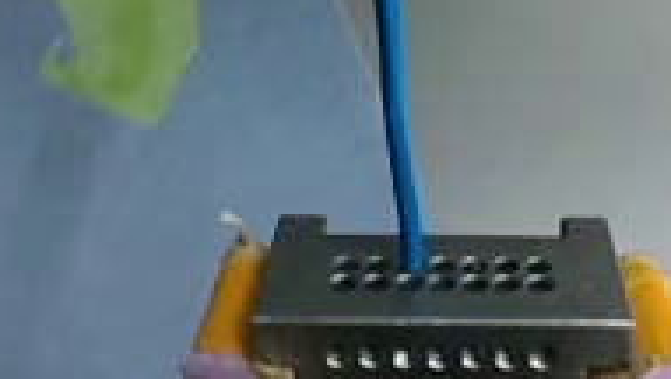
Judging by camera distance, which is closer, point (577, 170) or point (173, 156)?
point (173, 156)

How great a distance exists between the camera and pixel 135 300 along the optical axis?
25.33 inches

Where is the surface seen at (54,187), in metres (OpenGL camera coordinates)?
(-0.157, 0.002, -0.612)

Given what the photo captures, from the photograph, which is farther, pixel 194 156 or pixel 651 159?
pixel 651 159

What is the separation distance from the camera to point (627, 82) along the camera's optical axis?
0.686 meters

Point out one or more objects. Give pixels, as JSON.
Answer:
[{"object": "grey connector", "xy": [437, 289]}]

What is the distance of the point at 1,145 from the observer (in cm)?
59.9

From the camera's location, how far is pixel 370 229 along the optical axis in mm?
625

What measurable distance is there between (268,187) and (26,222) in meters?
0.138

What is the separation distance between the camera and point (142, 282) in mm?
639

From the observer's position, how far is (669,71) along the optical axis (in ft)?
2.243

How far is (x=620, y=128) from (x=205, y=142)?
27.4cm

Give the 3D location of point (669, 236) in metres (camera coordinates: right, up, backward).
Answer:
(0.227, -0.033, -0.707)

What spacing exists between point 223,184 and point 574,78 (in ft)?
0.786

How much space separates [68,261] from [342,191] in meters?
0.163

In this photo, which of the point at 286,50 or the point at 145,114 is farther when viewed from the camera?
the point at 286,50

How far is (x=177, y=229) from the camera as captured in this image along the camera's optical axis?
0.626m

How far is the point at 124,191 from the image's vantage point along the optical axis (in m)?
0.614
